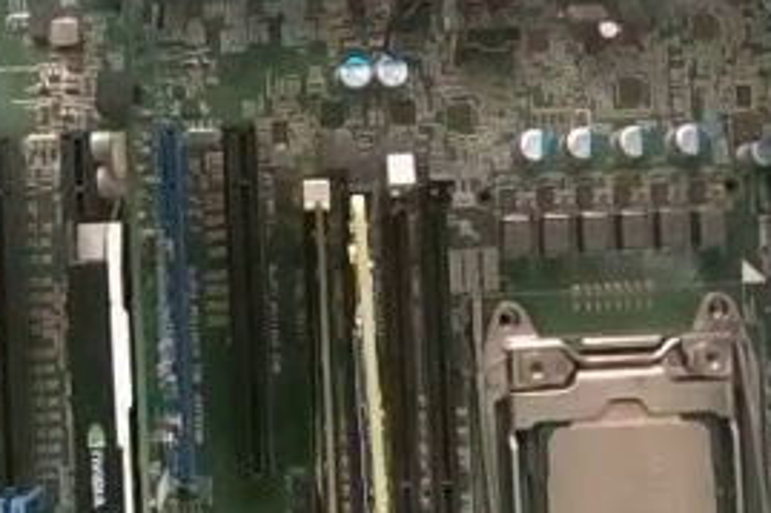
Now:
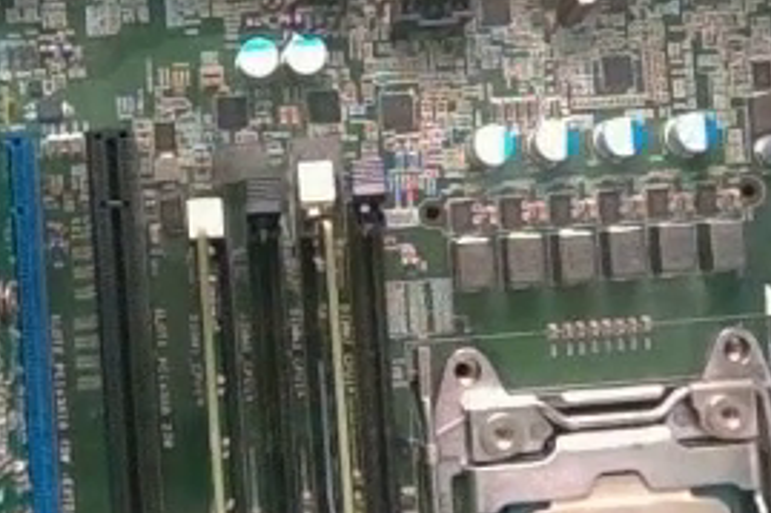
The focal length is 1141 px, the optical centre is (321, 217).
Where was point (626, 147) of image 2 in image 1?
[636, 149]
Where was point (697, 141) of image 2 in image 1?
[691, 146]
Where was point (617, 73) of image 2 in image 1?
[630, 91]
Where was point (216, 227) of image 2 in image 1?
[325, 202]
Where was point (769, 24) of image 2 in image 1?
[750, 56]
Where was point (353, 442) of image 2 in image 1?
[420, 373]
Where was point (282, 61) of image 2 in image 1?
[374, 76]
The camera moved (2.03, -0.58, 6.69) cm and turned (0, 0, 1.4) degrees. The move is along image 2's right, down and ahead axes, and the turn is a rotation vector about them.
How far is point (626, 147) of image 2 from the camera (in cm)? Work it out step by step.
Match in image 1: (636, 149)
Lens distortion: small
Corrected for the turn = (636, 149) rotated by (0, 0, -1.4) degrees = (634, 141)
Parallax in x = 634 - 626 = 8 px, too small to triangulate
Estimated depth ~ 22.6 cm
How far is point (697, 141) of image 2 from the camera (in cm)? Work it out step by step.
Match in image 1: (691, 146)
Lens distortion: small
Corrected for the turn = (691, 146) rotated by (0, 0, -1.4) degrees = (689, 137)
Parallax in x = 689 - 697 = -8 px, too small to triangulate
Estimated depth ~ 22.7 cm
